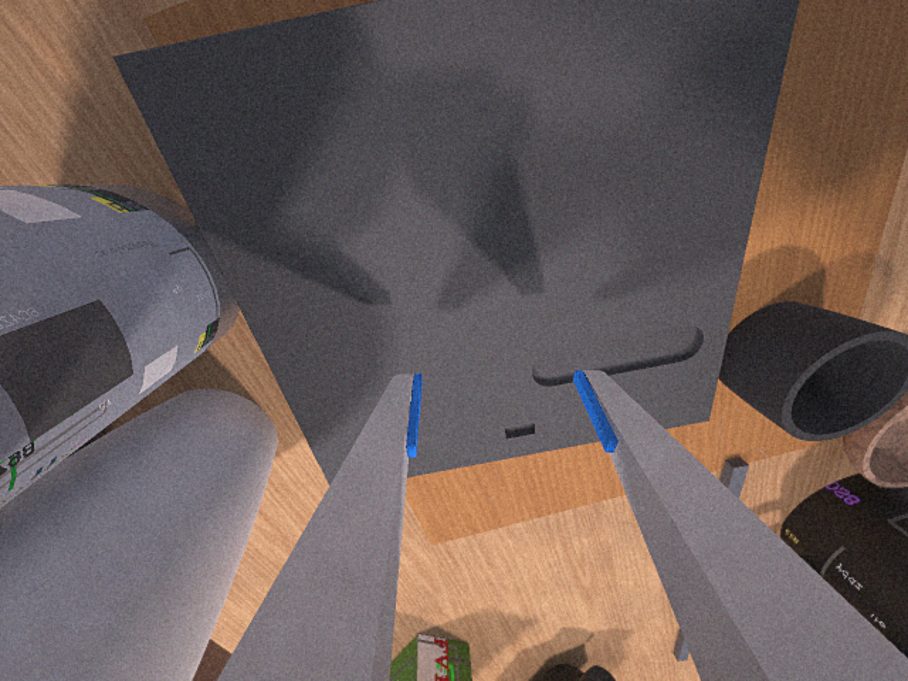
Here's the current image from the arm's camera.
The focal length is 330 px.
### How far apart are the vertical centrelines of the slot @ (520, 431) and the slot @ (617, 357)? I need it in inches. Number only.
2.1

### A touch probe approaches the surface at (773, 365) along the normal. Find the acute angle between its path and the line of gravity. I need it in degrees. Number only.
89

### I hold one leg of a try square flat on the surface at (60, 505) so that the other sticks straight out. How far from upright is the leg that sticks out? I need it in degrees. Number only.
86

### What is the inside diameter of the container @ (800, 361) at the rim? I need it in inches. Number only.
1.7

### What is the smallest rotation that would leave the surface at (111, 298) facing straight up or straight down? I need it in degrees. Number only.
90

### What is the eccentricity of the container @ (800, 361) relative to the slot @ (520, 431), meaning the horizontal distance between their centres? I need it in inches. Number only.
4.8

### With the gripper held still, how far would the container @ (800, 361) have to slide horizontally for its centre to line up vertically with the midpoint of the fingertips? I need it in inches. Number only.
5.4

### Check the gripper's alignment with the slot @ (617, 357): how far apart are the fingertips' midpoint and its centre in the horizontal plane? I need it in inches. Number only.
2.3

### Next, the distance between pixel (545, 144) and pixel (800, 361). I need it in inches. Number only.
4.8

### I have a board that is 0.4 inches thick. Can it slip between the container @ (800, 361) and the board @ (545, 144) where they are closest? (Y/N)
N

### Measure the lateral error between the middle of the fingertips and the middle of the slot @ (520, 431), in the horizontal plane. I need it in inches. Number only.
2.1

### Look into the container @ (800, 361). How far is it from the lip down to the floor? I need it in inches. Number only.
1.0

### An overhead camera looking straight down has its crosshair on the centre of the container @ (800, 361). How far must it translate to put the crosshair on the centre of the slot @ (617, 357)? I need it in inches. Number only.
3.1

